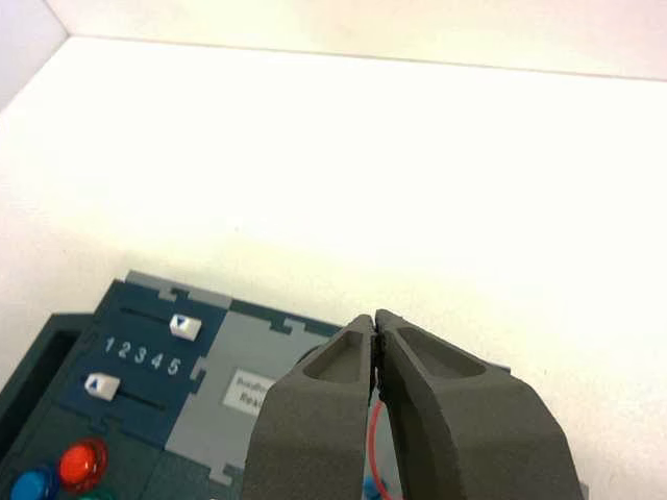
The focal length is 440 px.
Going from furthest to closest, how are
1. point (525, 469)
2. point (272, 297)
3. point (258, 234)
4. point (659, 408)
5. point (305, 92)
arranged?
point (305, 92)
point (258, 234)
point (272, 297)
point (659, 408)
point (525, 469)

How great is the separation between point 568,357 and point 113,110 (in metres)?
0.628

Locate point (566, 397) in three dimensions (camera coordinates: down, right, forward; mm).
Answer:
(111, 175, 324)

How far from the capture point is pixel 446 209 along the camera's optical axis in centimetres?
42.5

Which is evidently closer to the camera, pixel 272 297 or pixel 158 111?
pixel 272 297

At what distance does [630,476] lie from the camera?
29.2cm

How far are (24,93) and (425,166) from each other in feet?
2.097

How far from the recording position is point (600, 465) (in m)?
0.299

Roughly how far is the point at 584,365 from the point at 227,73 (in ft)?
1.778

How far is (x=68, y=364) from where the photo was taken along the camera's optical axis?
0.333 metres

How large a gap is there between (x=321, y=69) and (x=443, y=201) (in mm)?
260

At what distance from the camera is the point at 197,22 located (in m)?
0.614

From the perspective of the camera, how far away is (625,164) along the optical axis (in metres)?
0.407

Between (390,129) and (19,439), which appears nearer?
(19,439)

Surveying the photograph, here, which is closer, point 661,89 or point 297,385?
point 297,385

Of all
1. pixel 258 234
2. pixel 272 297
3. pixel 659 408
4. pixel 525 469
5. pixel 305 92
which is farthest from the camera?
pixel 305 92

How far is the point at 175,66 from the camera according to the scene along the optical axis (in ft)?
2.099

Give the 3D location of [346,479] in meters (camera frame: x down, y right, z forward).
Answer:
(0.036, 0.002, 0.069)

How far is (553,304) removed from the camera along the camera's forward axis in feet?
1.179

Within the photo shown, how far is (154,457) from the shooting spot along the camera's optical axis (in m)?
0.286

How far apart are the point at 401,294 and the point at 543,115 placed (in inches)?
9.77

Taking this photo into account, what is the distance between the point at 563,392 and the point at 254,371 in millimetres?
229

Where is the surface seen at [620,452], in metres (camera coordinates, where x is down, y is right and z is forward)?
(0.142, 0.200, 0.300)
